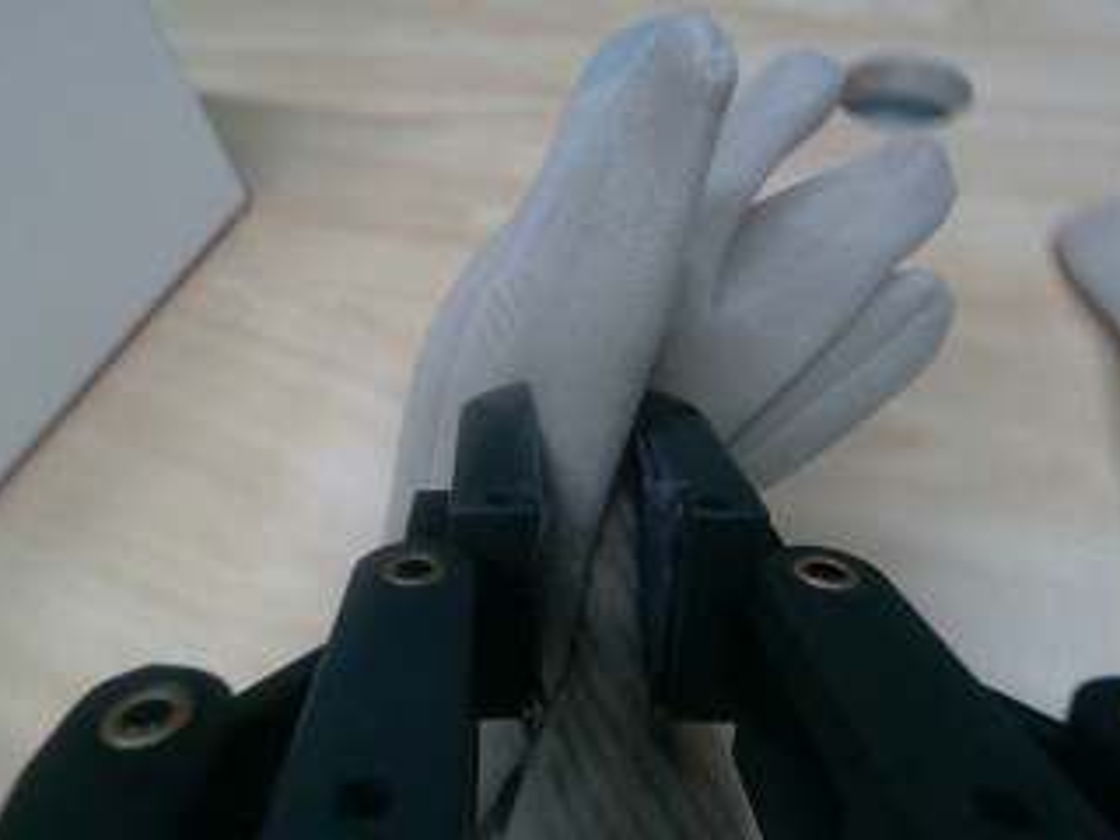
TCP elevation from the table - 9.1 cm
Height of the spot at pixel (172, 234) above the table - 1.7 cm
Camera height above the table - 18.5 cm
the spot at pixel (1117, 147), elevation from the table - 0.0 cm
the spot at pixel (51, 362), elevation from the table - 1.9 cm
